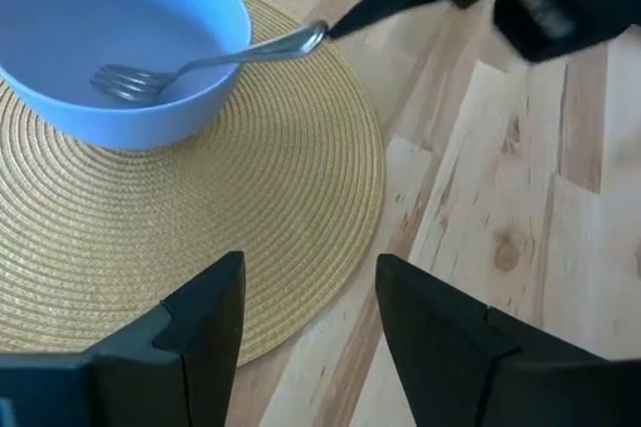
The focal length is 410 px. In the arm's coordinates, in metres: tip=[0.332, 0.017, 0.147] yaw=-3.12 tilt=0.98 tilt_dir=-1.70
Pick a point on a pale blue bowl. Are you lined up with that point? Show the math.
Pale blue bowl: at (67, 23)
Spot straight below the gripper: (246, 387)
Offset right in the image ~ -0.141 m
Offset up in the image ~ 0.213 m
Image right, in the arm's axes = (cos(yaw), sin(yaw)) = (cos(-3.12), sin(-3.12)) = (-1.000, -0.022)
Image up, in the arm's axes = (-sin(yaw), cos(yaw)) = (0.022, -1.000)
Move = offset right * image right + offset up * image up = -0.141 * (-1.000, -0.022) + 0.213 * (0.022, -1.000) = (0.146, -0.210) m
Target = tip + move = (0.332, 0.017) + (0.146, -0.210) = (0.478, -0.193) m
Length of the move = sqrt(0.146**2 + (-0.210)**2) = 0.256 m
Lined up (within 0.02 m)? 0.256 >= 0.02, so no
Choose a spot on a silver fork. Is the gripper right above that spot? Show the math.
Silver fork: at (134, 85)
Spot straight below the gripper: (246, 387)
Offset right in the image ~ -0.094 m
Offset up in the image ~ 0.190 m
Image right, in the arm's axes = (cos(yaw), sin(yaw)) = (cos(-3.12), sin(-3.12)) = (-1.000, -0.022)
Image up, in the arm's axes = (-sin(yaw), cos(yaw)) = (0.022, -1.000)
Move = offset right * image right + offset up * image up = -0.094 * (-1.000, -0.022) + 0.190 * (0.022, -1.000) = (0.098, -0.188) m
Target = tip + move = (0.332, 0.017) + (0.098, -0.188) = (0.430, -0.171) m
Length of the move = sqrt(0.098**2 + (-0.188)**2) = 0.212 m
Lined up (within 0.02 m)? 0.212 >= 0.02, so no
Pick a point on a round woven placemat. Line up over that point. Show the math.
Round woven placemat: at (44, 229)
Spot straight below the gripper: (246, 387)
Offset right in the image ~ -0.129 m
Offset up in the image ~ 0.084 m
Image right, in the arm's axes = (cos(yaw), sin(yaw)) = (cos(-3.12), sin(-3.12)) = (-1.000, -0.022)
Image up, in the arm's axes = (-sin(yaw), cos(yaw)) = (0.022, -1.000)
Move = offset right * image right + offset up * image up = -0.129 * (-1.000, -0.022) + 0.084 * (0.022, -1.000) = (0.131, -0.081) m
Target = tip + move = (0.332, 0.017) + (0.131, -0.081) = (0.463, -0.064) m
Length of the move = sqrt(0.131**2 + (-0.081)**2) = 0.154 m
Lined up before moving (within 0.02 m)? 0.154 >= 0.02, so no
